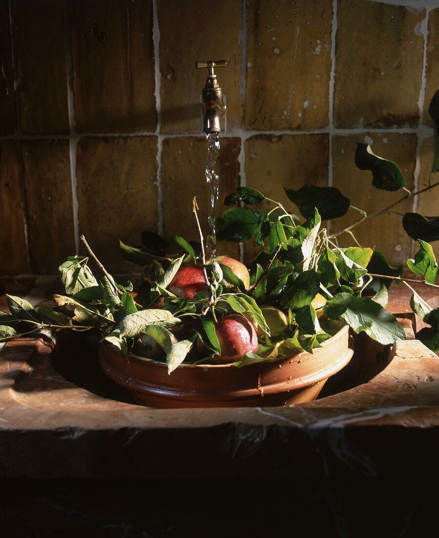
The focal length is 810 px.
1. How much jaw opening does the red apple located at column 235, row 338 require? (Unit: m)
0.066 meters
2. How far apart are the terracotta bowl located at column 230, row 377 and the bowl rim located at column 229, row 365 in real space, point to point? (Unit: m)
0.019 meters
3. Okay, and how long is the bowl rim located at column 229, row 365? (Unit: m)
0.349 meters
4. What is the depth value of the red apple located at column 235, row 338? (Unit: m)
1.123 meters
